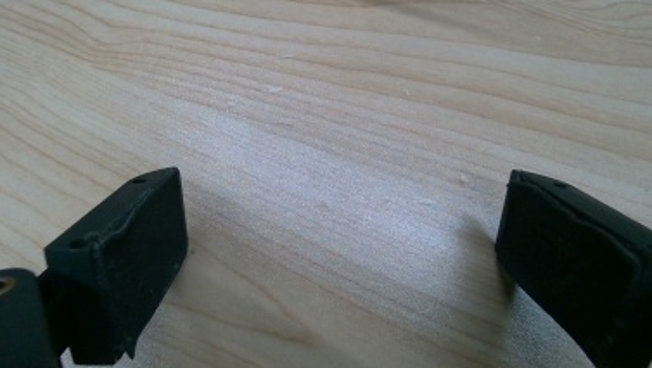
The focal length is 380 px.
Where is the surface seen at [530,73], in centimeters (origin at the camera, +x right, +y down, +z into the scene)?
(6.9, -3.8, 12.9)

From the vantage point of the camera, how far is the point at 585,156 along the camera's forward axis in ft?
0.381

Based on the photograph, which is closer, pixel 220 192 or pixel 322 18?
pixel 220 192

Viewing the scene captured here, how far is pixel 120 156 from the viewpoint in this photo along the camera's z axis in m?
0.110

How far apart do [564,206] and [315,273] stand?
5.7 cm

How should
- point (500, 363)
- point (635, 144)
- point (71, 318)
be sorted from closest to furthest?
point (71, 318) < point (500, 363) < point (635, 144)

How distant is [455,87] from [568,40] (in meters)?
0.049

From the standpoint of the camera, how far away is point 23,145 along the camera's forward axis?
0.110 metres

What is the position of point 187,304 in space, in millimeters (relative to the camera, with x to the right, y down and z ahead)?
(-35, 30, 93)

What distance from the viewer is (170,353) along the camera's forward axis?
3.46 inches

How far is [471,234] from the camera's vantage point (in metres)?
0.104

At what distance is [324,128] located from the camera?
117mm

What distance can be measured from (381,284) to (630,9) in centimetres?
14.4

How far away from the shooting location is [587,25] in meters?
0.140

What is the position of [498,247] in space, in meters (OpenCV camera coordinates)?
(0.045, 0.017, 0.101)

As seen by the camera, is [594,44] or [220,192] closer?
[220,192]

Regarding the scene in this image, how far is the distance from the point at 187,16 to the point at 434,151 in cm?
10.1

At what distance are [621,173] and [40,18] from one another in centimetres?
20.3

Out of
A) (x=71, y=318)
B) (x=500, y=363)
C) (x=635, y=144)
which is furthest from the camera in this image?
(x=635, y=144)

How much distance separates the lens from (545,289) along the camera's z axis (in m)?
0.077

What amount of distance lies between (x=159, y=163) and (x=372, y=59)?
0.255 feet

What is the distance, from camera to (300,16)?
137 mm

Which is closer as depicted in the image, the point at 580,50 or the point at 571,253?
the point at 571,253
